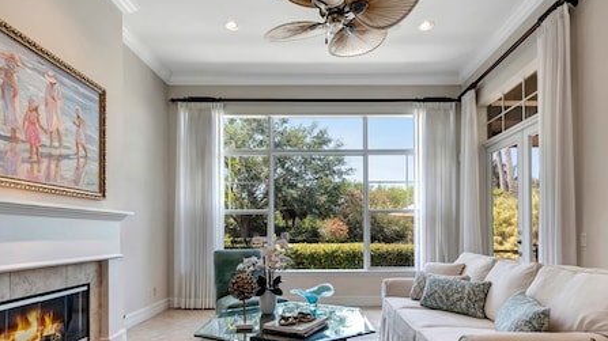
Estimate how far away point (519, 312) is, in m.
2.037
